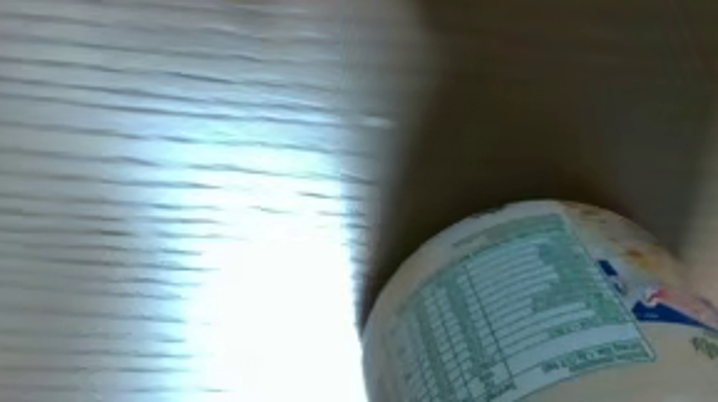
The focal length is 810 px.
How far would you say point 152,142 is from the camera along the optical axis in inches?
5.58

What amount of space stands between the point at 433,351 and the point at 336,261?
3.4 cm

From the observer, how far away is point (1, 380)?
162mm

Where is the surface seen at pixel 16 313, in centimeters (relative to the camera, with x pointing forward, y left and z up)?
(15.5, 6.7, -2.2)

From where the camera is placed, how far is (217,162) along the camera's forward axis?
0.14 m

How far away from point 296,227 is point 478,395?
5.2 cm

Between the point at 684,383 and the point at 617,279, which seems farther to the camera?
the point at 617,279

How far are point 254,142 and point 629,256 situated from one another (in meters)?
0.07

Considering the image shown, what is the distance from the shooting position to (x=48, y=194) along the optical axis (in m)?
0.14

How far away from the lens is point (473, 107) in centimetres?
14.6

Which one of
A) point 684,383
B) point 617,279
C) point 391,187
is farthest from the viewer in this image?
point 391,187

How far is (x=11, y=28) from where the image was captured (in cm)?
12.9

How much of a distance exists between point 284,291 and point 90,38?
60mm

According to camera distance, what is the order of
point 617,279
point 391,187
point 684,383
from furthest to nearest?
1. point 391,187
2. point 617,279
3. point 684,383

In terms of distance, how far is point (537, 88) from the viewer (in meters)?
0.15

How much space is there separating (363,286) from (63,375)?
0.06m

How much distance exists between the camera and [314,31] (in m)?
0.14

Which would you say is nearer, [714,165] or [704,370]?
[704,370]

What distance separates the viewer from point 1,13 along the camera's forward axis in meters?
0.13

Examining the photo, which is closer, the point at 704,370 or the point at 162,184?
the point at 704,370

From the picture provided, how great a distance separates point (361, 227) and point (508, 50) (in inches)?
1.67

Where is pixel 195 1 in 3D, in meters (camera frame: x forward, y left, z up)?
(0.131, 0.027, 0.032)

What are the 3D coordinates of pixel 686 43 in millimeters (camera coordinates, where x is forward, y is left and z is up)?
(145, -59, 28)
